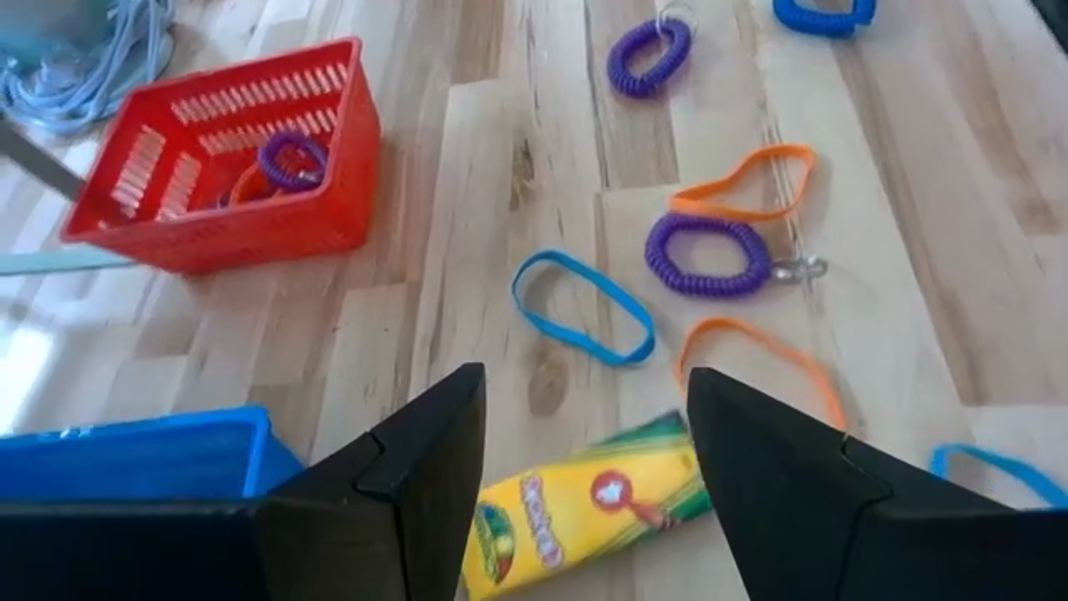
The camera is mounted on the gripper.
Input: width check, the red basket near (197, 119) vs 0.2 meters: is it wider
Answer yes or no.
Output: no
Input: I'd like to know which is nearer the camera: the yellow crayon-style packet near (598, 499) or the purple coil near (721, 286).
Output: The yellow crayon-style packet is the nearer one.
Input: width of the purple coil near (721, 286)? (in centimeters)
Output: Around 5.4 centimeters across.
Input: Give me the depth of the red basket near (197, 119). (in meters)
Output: 0.335 meters or so.
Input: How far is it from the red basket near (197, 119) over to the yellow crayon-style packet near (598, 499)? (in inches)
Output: It comes to 13.0 inches.
